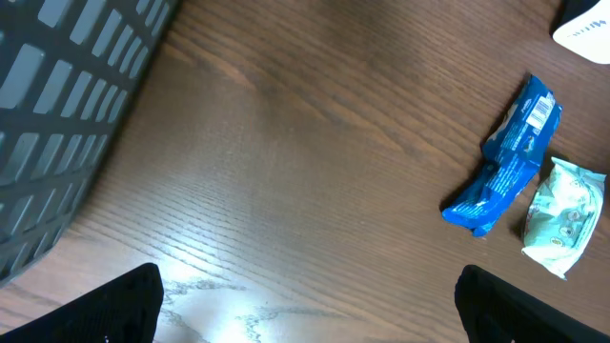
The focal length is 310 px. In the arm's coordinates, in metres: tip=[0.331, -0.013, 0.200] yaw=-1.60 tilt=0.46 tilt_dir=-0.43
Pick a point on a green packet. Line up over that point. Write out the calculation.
Green packet: pixel (564, 211)
Spot straight below the gripper: (264, 200)
Error right in the image ≈ 0.315 m
Error up in the image ≈ -0.011 m
Image right, in the arm's axes = (cos(yaw), sin(yaw)) = (cos(-1.60), sin(-1.60)) = (-0.029, -1.000)
Image up, in the arm's axes = (-sin(yaw), cos(yaw)) = (1.000, -0.029)
Move = error right * image right + error up * image up = 0.315 * (-0.029, -1.000) + (-0.011) * (1.000, -0.029) = (-0.020, -0.315) m
New position = tip + move = (0.331, -0.013) + (-0.020, -0.315) = (0.311, -0.328) m
Distance to move = sqrt((-0.020)^2 + (-0.315)^2) = 0.316 m
Lined up before moving (within 0.02 m)? 0.316 >= 0.02, so no
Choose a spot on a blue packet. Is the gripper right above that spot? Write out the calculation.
Blue packet: pixel (516, 146)
Spot straight below the gripper: (264, 200)
Error right in the image ≈ 0.241 m
Error up in the image ≈ 0.056 m
Image right, in the arm's axes = (cos(yaw), sin(yaw)) = (cos(-1.60), sin(-1.60)) = (-0.029, -1.000)
Image up, in the arm's axes = (-sin(yaw), cos(yaw)) = (1.000, -0.029)
Move = error right * image right + error up * image up = 0.241 * (-0.029, -1.000) + 0.056 * (1.000, -0.029) = (0.049, -0.243) m
New position = tip + move = (0.331, -0.013) + (0.049, -0.243) = (0.380, -0.256) m
Distance to move = sqrt(0.049^2 + (-0.243)^2) = 0.248 m
Lined up (within 0.02 m)? 0.248 >= 0.02, so no
